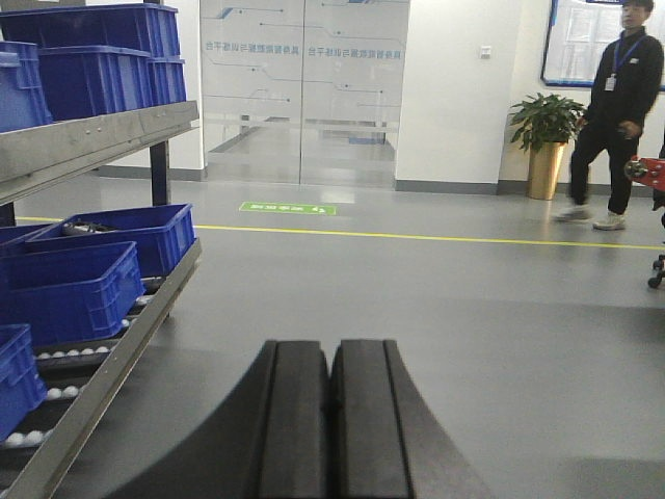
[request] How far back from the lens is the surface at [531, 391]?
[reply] around 1.75 m
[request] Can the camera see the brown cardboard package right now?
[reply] no
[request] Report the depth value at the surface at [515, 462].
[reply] around 1.43 m
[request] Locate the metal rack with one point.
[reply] [99, 137]
